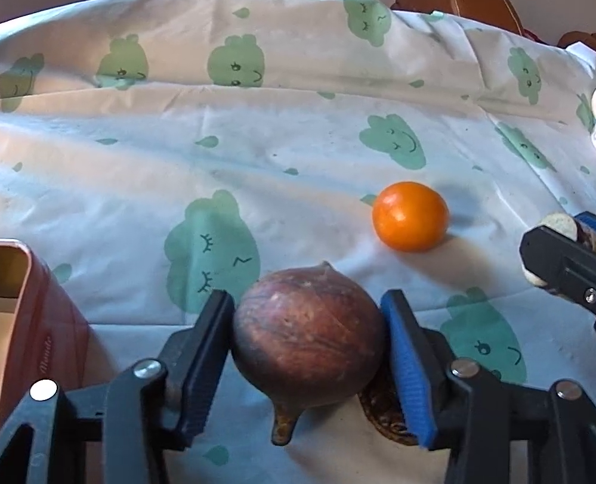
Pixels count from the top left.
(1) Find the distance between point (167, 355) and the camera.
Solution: 0.086 m.
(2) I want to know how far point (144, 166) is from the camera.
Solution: About 0.185 m from the camera.
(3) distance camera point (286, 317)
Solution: The depth is 0.096 m.
